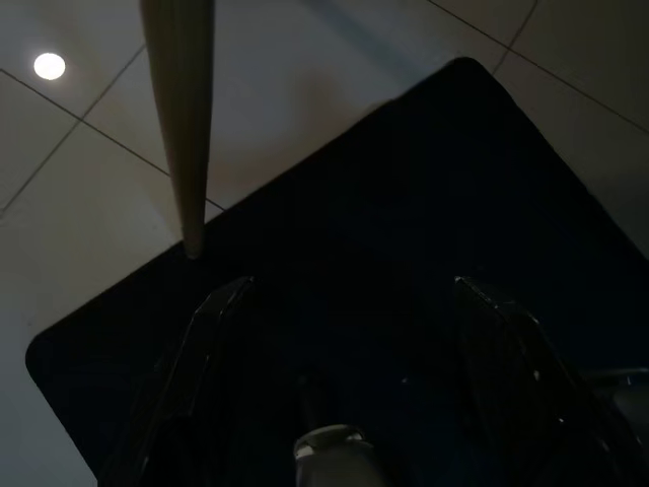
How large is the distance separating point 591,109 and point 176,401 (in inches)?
41.13

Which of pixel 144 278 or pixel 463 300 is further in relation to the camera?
pixel 144 278

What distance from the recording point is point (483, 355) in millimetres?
90

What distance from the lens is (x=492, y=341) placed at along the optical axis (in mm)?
86

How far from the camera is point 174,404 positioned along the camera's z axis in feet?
0.209

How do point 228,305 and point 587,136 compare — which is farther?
point 587,136

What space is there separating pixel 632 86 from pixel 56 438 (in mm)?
1301

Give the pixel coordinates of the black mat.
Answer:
[406,203]

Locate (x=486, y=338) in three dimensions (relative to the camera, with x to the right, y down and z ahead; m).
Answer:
(0.036, 0.021, 0.089)

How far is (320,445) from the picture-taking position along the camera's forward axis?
0.301 metres

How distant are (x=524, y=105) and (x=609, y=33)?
29.0cm

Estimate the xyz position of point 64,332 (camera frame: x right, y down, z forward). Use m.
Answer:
(-0.417, 0.140, 0.627)

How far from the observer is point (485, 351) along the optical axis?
9.0 cm

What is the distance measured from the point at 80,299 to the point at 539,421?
28.52 inches

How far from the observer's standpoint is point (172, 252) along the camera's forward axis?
67.1cm

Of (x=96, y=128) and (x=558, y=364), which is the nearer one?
(x=558, y=364)

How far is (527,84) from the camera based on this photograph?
0.843 m

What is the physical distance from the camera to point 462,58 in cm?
82.8
